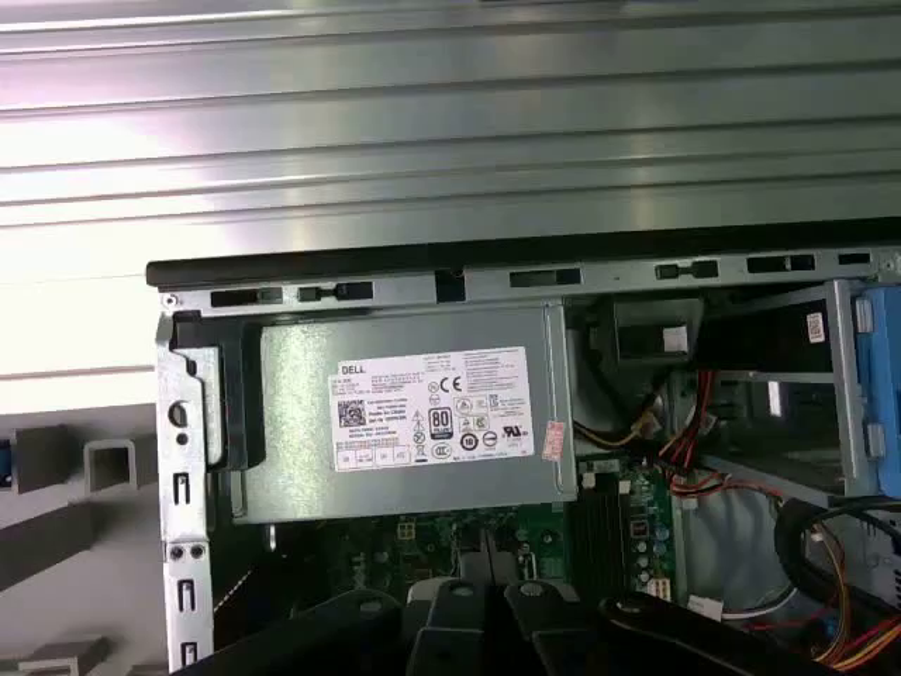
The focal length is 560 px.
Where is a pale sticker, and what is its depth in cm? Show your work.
Pixel: (445, 407)
Edges: (332, 418), (529, 400)
Size in the image = sqrt((529 - 332)^2 + (418 - 400)^2) = 198 px
Real size ≈ 7.7 cm
Distance from the camera = focal length * real size / size in the image = 560 * 7.7 / 198 = 21.8 cm
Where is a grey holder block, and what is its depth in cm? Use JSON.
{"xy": [114, 461], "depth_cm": 33.9}
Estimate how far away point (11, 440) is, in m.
0.324
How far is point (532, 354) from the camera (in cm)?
21.7
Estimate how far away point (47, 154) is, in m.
0.376
